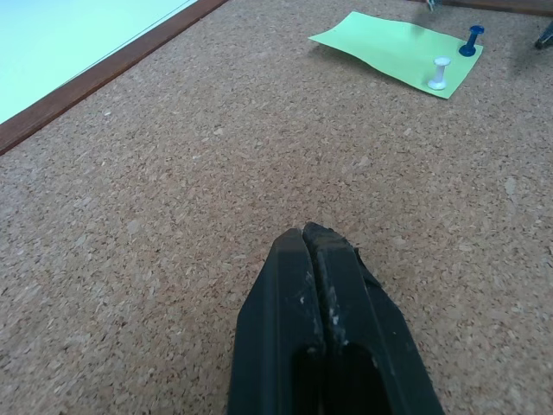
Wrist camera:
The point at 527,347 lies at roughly 0.084 m from the camera.
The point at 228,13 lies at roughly 0.221 m from the camera.
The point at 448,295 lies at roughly 0.093 m from the camera.
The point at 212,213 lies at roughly 0.117 m from the camera.
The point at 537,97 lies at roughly 0.144 m from the camera.
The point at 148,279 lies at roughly 0.104 m from the camera.
